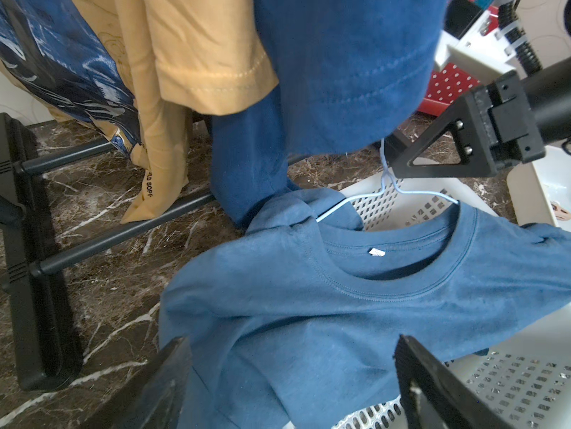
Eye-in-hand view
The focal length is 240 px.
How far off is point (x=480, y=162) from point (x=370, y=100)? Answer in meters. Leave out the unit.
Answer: 0.175
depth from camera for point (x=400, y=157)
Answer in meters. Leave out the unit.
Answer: 0.235
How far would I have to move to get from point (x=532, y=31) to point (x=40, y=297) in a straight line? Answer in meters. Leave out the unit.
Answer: 0.950
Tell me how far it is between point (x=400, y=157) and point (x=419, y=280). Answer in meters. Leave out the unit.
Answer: 0.117
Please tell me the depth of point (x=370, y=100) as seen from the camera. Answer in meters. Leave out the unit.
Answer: 0.075
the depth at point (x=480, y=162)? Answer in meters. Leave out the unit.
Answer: 0.190
